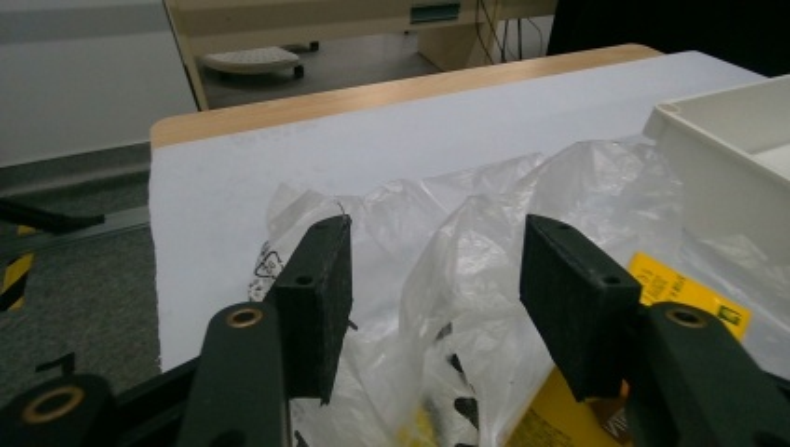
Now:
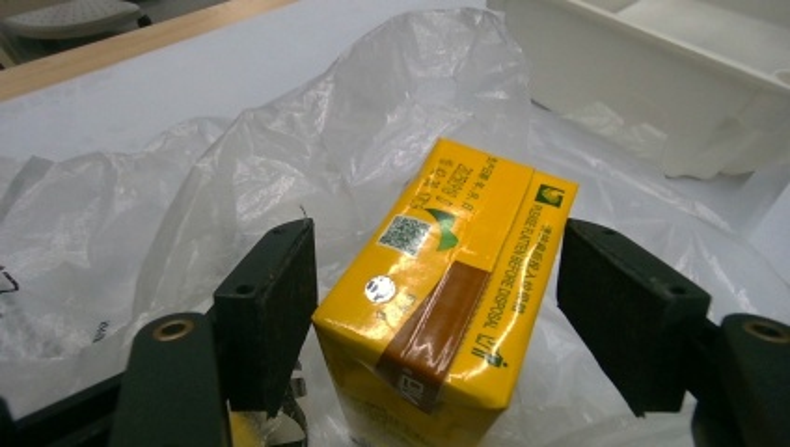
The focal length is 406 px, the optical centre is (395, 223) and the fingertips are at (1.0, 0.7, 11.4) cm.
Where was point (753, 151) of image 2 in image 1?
out of view
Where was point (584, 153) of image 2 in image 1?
[722, 279]
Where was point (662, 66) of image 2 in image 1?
out of view
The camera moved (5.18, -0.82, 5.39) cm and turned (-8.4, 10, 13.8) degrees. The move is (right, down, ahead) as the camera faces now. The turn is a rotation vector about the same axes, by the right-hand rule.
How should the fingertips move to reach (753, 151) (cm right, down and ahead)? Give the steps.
In image 1: out of view, so can't triangulate
Estimated depth ~ 22.5 cm
Right of the camera ~ 20.1 cm
Down from the camera ~ -4.0 cm
Offset = (right, down, depth) - fingertips = (20.1, -4.0, 22.5) - (1.0, 0.7, 11.4) = (19.1, -4.7, 11.1) cm
Between the fingers? no
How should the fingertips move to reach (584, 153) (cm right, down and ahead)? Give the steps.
In image 1: (722, 279)
Lens distortion: small, but the parallax is too slight for a reliable depth
Estimated depth ~ 26.6 cm
Right of the camera = (x - centre x) * depth / focal length = (584 - 395) * 26.6 / 406 = 12.4 cm
Down from the camera = (y - centre y) * depth / focal length = (153 - 223) * 26.6 / 406 = -4.6 cm
Offset = (right, down, depth) - fingertips = (12.4, -4.6, 26.6) - (1.0, 0.7, 11.4) = (11.4, -5.3, 15.2) cm
Between the fingers? no
